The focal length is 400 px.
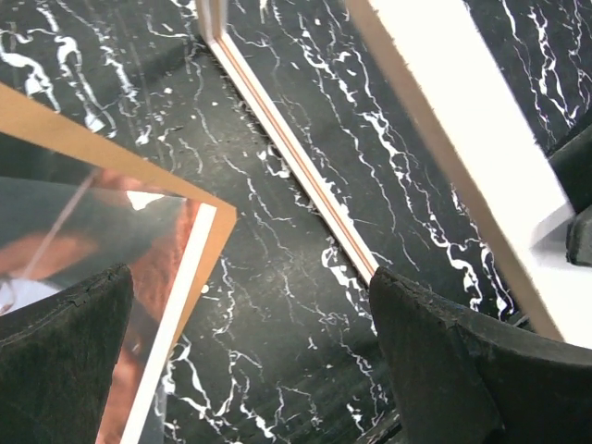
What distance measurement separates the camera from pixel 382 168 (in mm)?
484

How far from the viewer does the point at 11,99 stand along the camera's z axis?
33.9 cm

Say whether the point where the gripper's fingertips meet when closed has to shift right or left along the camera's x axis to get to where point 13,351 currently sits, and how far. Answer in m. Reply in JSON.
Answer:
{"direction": "left", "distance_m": 0.037}

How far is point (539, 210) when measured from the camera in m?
0.166

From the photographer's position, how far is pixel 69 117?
0.360 metres

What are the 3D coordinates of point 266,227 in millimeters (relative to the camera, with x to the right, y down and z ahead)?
(-32, 6, 432)

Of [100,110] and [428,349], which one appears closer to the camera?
[428,349]

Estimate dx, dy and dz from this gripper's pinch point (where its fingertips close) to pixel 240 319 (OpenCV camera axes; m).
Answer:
(-0.041, 0.085, 0.273)

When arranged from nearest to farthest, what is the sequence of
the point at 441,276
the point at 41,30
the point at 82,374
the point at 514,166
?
the point at 82,374
the point at 514,166
the point at 41,30
the point at 441,276

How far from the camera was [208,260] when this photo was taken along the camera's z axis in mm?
404

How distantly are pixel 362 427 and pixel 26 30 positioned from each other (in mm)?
548

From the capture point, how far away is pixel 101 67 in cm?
37.1

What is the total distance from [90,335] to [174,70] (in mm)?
351

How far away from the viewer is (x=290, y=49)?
1.452ft

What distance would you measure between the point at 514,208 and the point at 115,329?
157 millimetres

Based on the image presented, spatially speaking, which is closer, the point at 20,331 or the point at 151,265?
the point at 20,331

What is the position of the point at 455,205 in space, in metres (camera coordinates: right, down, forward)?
(0.199, -0.020, 0.523)

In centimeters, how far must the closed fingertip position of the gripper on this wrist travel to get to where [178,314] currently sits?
27.5

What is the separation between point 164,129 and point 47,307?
32.8cm

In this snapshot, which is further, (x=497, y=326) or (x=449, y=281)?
(x=449, y=281)

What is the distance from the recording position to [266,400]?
43.1 centimetres

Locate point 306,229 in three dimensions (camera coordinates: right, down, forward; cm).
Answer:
(1.1, 0.9, 44.9)

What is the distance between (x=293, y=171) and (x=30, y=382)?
38.1 centimetres

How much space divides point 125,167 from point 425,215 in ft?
1.154

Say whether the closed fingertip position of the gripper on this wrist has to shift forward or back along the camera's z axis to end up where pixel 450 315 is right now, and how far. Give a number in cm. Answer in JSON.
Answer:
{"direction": "back", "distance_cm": 5.0}

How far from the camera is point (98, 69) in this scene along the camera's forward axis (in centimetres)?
37.0

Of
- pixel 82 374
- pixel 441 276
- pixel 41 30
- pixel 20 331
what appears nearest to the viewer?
pixel 20 331
